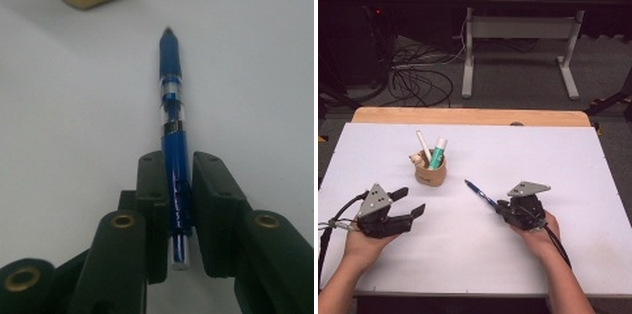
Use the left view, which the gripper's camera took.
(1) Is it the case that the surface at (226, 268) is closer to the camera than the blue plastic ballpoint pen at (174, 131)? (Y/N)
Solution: Y.
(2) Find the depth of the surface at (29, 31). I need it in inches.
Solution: 7.8 in.
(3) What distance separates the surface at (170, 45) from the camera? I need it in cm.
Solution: 16.6 cm.
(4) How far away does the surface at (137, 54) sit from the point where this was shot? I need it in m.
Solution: 0.179 m.
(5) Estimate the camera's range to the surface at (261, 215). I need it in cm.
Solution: 7.1 cm.
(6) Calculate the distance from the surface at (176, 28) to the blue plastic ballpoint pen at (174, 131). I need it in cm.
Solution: 11.4 cm.
